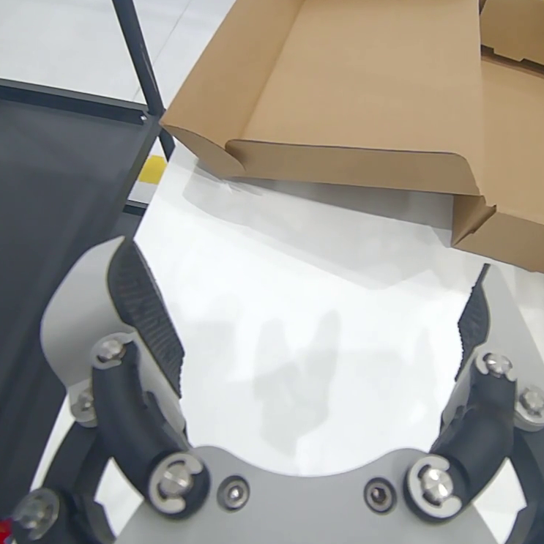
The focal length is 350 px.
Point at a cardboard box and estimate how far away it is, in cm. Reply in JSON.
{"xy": [340, 70], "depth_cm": 34.5}
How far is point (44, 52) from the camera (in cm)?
117.1
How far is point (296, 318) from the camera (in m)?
0.27
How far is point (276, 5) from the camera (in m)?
0.38
